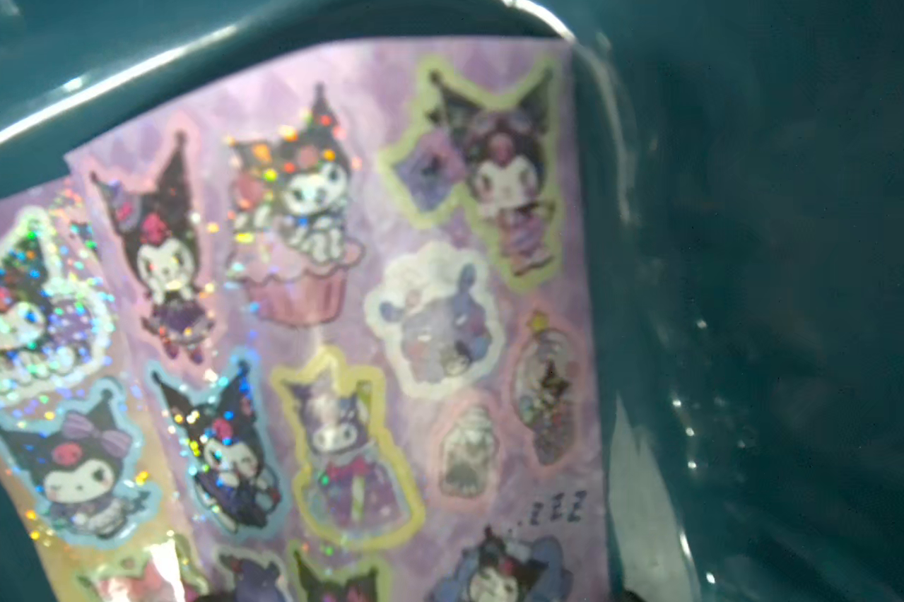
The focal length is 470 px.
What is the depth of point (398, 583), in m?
0.076
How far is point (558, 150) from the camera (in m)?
0.065
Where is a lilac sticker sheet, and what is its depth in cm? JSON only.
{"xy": [334, 215], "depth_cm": 6.3}
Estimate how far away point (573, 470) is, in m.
0.077
